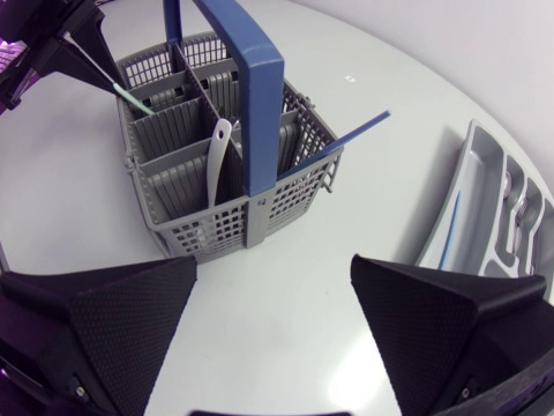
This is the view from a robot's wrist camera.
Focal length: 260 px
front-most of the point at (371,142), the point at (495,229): point at (495,229)
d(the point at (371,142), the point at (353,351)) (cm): 28.1
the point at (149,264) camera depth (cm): 7.5
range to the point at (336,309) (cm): 25.2
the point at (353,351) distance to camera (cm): 23.3
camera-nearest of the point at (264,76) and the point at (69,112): point at (264,76)
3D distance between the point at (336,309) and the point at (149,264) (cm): 22.2
